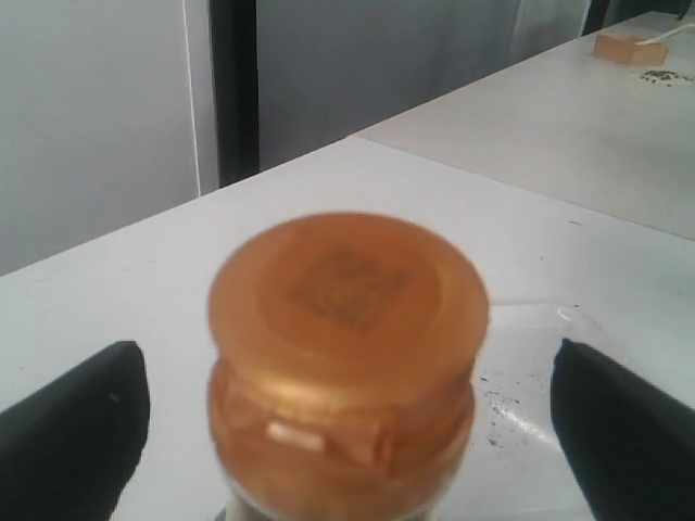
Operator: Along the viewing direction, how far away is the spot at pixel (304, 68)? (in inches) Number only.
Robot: 46.2
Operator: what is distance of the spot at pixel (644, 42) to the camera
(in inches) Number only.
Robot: 54.3
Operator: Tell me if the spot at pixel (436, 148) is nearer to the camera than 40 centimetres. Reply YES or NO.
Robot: NO
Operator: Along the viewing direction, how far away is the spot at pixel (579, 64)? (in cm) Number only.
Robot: 139.0
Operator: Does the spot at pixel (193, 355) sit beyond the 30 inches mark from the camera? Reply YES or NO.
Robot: NO
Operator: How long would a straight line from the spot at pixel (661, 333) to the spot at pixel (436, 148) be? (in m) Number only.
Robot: 0.429
